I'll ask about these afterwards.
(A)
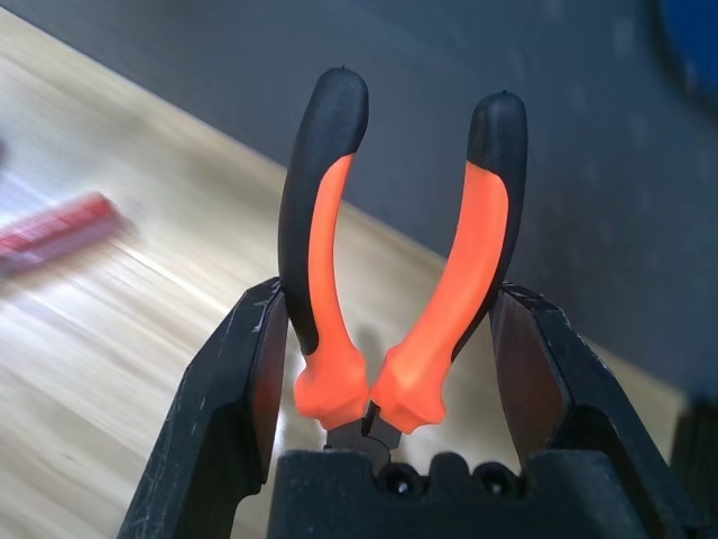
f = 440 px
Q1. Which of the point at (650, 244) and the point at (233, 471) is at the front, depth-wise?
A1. the point at (233, 471)

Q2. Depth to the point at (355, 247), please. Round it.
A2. 28 centimetres

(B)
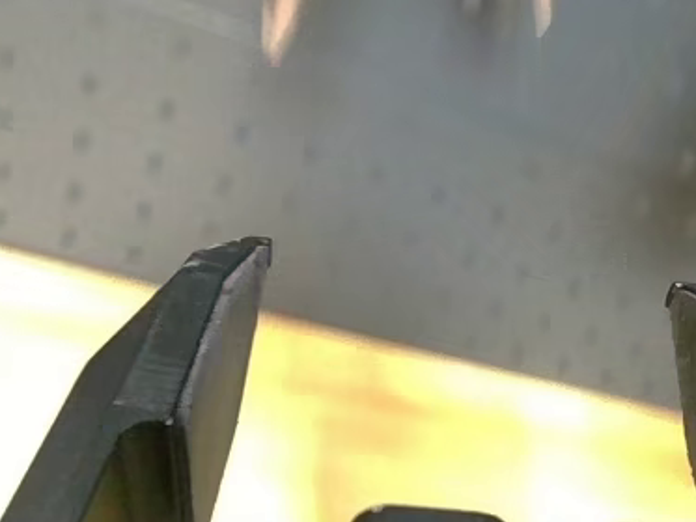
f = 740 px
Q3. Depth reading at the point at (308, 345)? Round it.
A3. 31 centimetres

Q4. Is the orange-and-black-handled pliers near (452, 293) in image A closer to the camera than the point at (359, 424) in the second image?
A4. yes

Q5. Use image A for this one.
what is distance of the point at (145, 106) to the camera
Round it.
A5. 31 centimetres

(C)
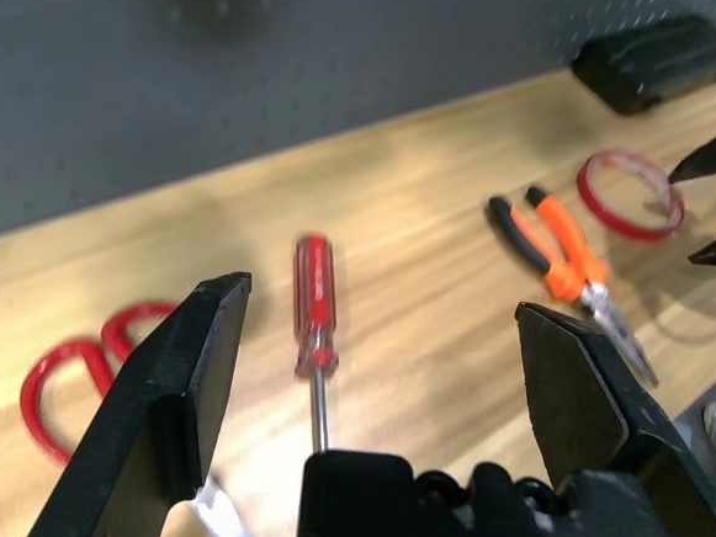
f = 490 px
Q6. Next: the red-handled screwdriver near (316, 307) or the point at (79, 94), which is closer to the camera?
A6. the point at (79, 94)

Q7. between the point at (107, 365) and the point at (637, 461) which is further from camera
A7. the point at (107, 365)

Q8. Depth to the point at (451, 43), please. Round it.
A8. 37 centimetres

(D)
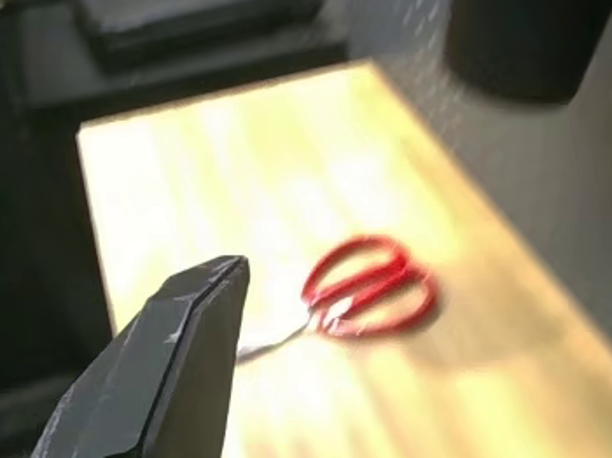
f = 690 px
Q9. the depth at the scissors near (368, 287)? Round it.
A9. 48 centimetres

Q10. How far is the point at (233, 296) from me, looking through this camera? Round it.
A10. 12 centimetres

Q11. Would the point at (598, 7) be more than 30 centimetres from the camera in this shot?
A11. no

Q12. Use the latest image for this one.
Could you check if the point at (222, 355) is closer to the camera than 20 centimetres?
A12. yes

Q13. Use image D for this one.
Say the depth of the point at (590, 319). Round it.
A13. 43 centimetres

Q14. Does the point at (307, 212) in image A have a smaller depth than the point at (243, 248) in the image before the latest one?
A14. yes

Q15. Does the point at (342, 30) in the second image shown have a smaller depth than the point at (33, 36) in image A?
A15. yes

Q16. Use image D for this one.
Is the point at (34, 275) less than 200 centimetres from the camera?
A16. yes

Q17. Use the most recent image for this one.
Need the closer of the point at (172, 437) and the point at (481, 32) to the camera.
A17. the point at (172, 437)

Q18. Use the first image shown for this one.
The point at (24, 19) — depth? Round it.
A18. 30 centimetres

